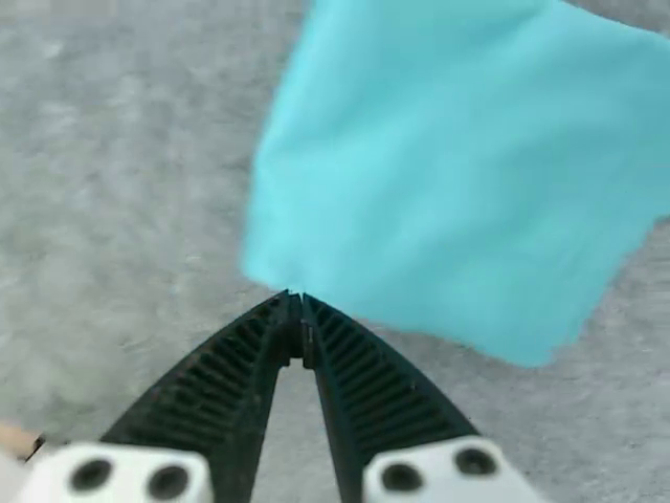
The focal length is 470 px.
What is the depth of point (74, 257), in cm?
22.6
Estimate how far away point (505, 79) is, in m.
0.19
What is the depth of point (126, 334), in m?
0.24
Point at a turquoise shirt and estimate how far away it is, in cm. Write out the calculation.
Pixel: (450, 178)
Edge pixels: (274, 103), (658, 217)
Apparent size = sqrt((658 - 274)^2 + (217 - 103)^2) = 401 px
True size ≈ 17.3 cm
Depth = focal length * true size / apparent size = 470 * 17.3 / 401 = 20.3 cm
